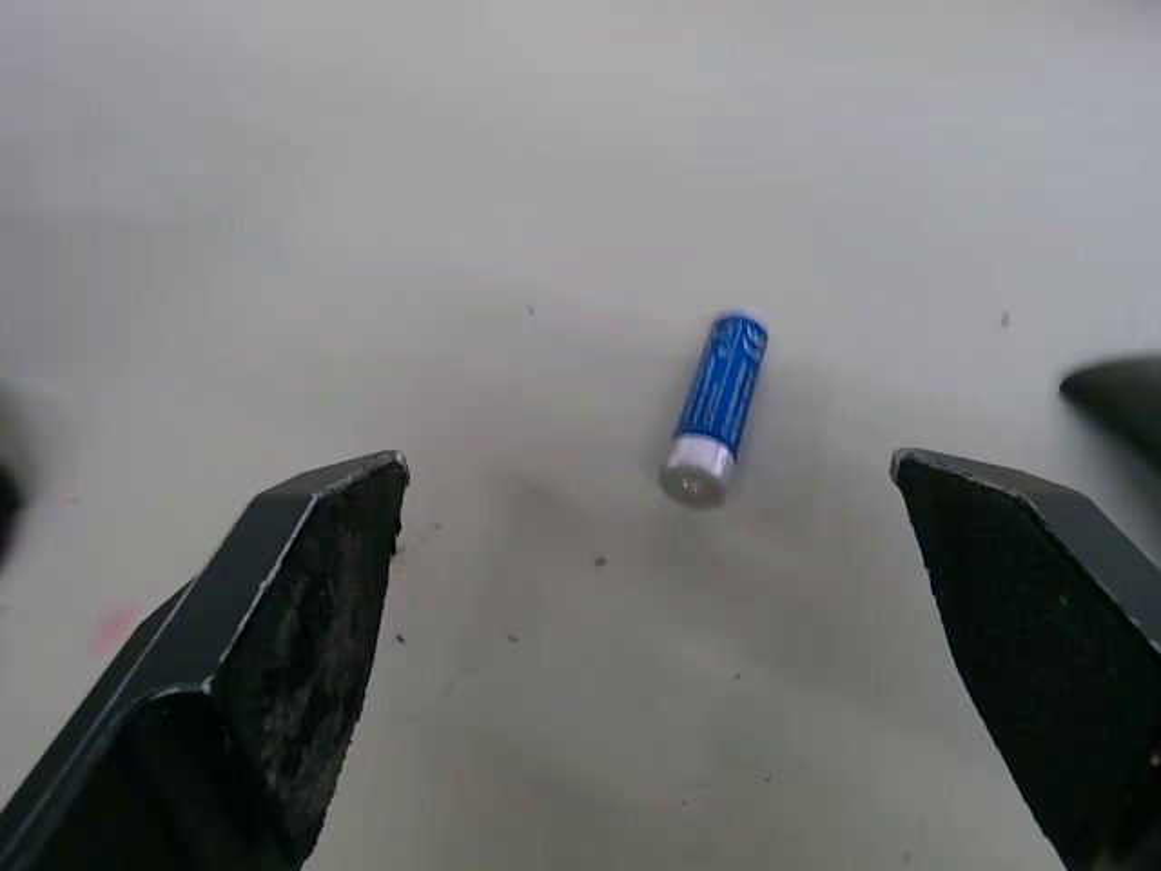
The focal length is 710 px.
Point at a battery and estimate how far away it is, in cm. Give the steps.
Position in the image: (708, 436)
Opposite edges: (686, 399), (745, 420)
Span in the image = √((745 - 686)² + (420 - 399)²) = 63 px
Actual span ≈ 1.4 cm
Depth = focal length × actual span / span in the image = 710 × 1.4 / 63 = 15.8 cm
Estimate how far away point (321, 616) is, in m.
0.070
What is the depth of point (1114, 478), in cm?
14.8
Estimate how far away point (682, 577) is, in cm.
13.6
